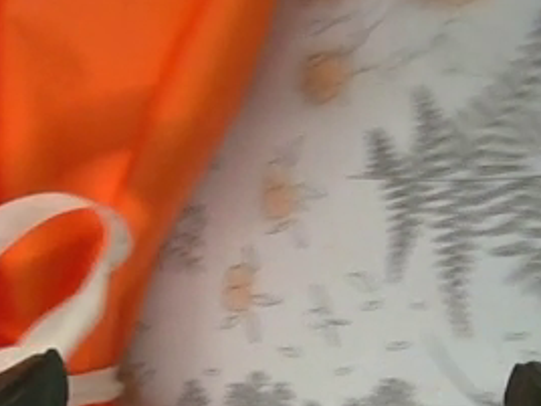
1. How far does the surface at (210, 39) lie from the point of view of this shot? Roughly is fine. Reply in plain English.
Along the camera's viewing axis, the surface at (210, 39) is 9 inches out.
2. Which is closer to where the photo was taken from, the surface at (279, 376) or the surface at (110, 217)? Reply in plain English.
Of the surface at (279, 376) and the surface at (110, 217), the one in front from the camera's view is the surface at (110, 217).
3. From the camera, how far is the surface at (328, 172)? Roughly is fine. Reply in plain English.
Seen from the camera, the surface at (328, 172) lies at a depth of 10 inches.
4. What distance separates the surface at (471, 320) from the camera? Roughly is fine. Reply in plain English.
Along the camera's viewing axis, the surface at (471, 320) is 9 inches out.
